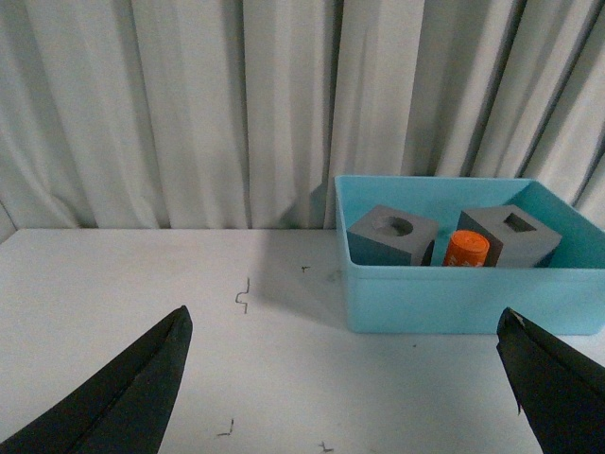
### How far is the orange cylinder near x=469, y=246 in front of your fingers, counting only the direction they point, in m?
Approximately 0.301 m.

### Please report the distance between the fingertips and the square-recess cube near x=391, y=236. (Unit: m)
Approximately 0.371 m.

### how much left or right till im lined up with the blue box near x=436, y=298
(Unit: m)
Right 0.135 m.

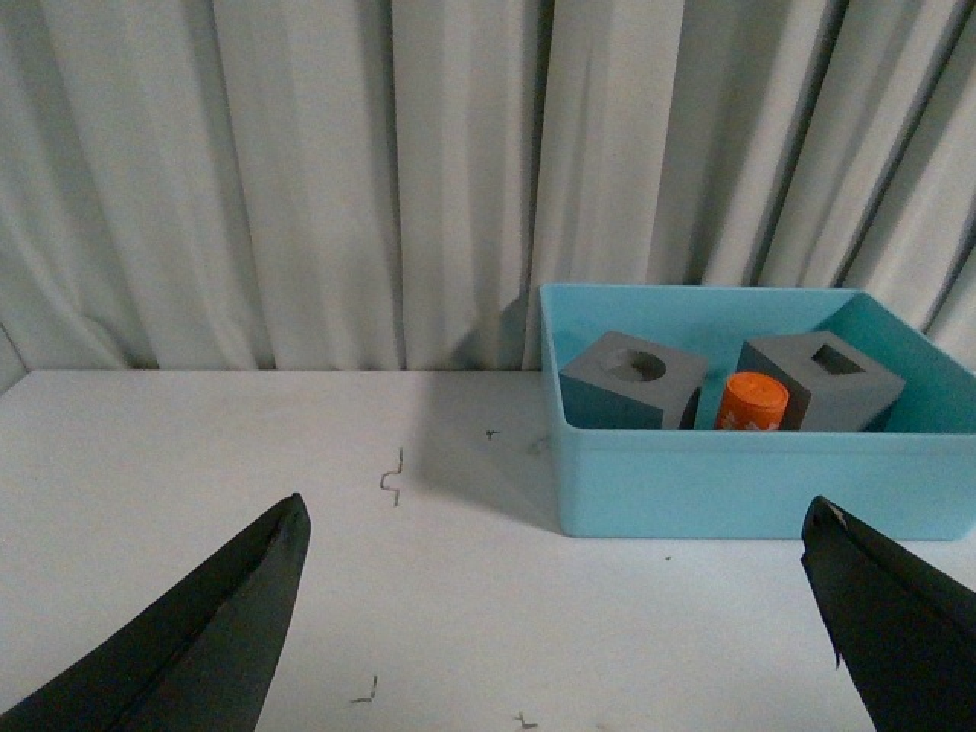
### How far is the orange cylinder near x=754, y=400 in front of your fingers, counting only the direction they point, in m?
Approximately 0.298 m.

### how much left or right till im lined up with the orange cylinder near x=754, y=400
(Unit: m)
Right 0.187 m.

